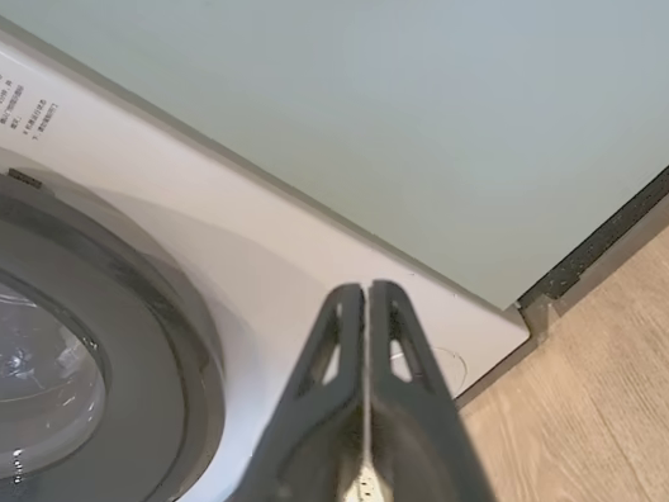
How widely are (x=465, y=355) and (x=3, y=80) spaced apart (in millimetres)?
433

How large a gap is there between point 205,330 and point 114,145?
175 millimetres

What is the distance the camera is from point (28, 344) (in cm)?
49.5

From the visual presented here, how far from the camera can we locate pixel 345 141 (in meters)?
0.41

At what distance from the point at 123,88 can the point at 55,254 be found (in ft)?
0.36

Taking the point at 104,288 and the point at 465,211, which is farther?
the point at 465,211

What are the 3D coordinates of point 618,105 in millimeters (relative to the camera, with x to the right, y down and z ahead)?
(206, -105, 429)

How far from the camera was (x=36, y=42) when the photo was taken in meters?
0.34

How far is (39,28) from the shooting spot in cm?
33.7

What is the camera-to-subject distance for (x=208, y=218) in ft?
1.43

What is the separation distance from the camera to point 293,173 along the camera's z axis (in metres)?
0.42

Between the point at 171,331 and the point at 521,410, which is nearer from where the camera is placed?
the point at 171,331

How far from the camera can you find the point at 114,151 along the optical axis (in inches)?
15.41

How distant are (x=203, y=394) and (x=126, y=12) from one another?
0.29 meters

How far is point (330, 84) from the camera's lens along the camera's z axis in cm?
38.4

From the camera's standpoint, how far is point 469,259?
0.50 meters

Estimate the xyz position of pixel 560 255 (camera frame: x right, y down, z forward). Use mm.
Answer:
(193, 5, 518)

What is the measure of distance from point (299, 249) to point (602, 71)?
0.25 meters

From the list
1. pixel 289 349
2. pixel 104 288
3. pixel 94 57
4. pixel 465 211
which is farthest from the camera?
pixel 289 349

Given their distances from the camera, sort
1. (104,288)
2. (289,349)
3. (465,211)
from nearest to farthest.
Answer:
(104,288)
(465,211)
(289,349)

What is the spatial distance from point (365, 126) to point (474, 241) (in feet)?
0.47

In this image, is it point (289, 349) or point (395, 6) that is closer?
point (395, 6)

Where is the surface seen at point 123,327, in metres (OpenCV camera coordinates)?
(-0.149, 0.054, 0.447)
